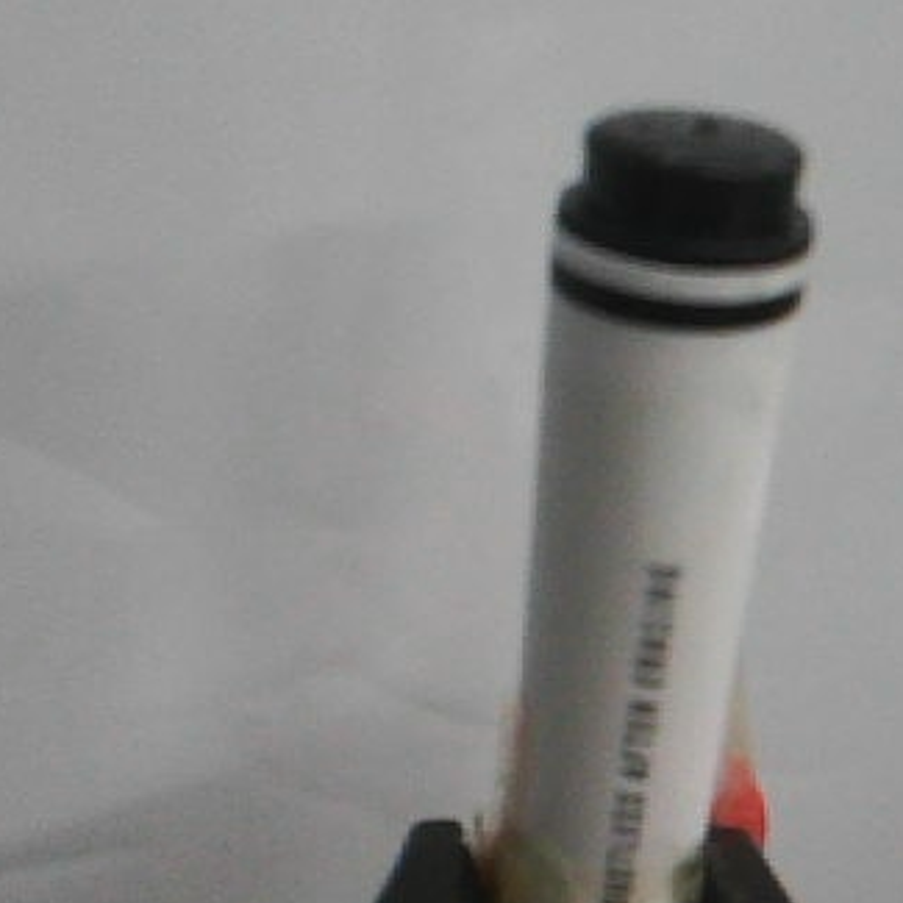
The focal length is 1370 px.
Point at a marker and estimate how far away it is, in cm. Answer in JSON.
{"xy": [654, 540], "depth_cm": 8.2}
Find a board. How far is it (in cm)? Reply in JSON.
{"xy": [59, 343], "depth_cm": 12.8}
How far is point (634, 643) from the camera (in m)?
0.085
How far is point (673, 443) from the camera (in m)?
0.079
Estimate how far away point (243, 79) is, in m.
0.122
